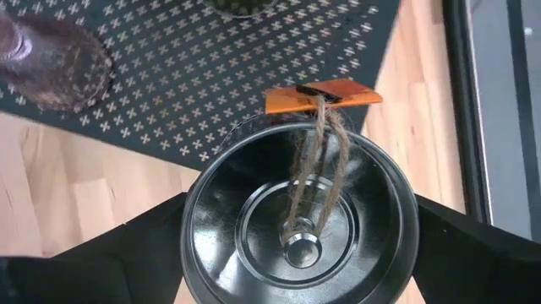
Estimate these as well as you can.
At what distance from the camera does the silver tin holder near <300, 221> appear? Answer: About 8.8 centimetres.
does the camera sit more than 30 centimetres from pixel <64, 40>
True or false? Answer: False.
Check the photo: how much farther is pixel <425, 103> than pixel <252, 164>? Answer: About 29.2 centimetres.
